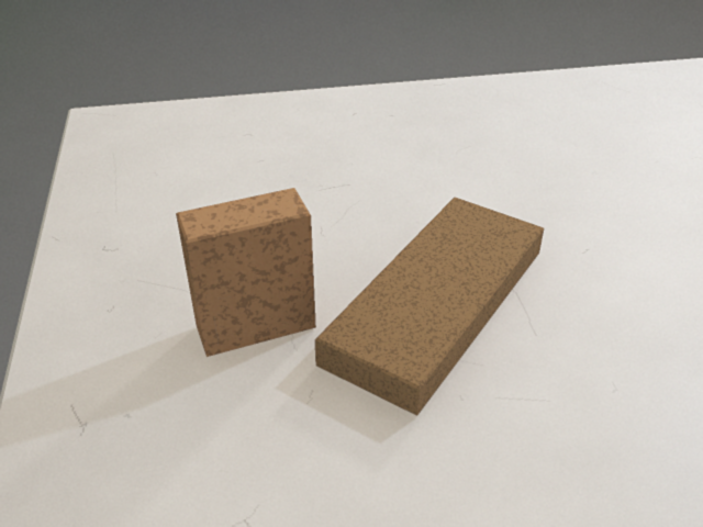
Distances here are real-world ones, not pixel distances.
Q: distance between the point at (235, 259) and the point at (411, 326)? 6 cm
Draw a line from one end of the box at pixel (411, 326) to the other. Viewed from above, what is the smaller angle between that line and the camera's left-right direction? 57 deg
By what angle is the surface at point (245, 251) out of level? 90 deg
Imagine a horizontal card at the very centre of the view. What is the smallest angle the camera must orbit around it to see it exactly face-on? 51 deg
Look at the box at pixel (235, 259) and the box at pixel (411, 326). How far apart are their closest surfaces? 1 cm
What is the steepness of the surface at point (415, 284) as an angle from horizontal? 0 deg
